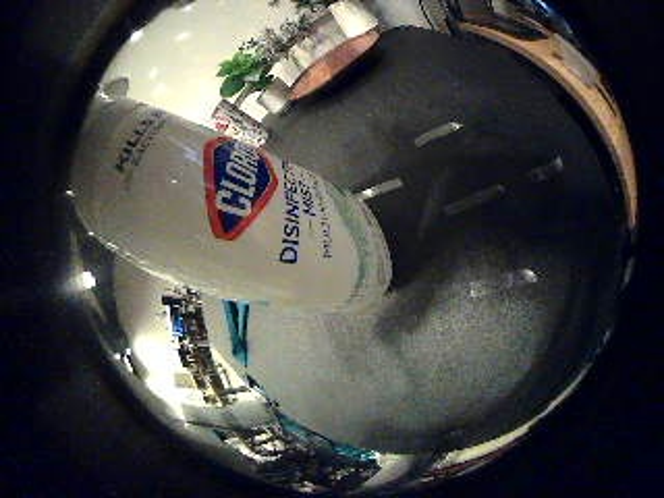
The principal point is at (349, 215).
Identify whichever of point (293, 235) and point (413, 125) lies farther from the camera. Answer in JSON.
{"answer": "point (413, 125)"}
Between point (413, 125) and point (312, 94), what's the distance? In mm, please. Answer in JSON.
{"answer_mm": 223}
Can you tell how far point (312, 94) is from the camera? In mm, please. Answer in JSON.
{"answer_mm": 252}
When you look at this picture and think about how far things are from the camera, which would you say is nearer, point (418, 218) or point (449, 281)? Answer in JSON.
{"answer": "point (449, 281)"}
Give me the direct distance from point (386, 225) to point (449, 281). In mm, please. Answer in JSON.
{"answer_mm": 66}
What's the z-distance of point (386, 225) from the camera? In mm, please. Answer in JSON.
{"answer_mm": 130}
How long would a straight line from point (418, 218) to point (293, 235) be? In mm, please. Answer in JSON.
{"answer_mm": 98}
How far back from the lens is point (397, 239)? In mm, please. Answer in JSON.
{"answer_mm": 121}
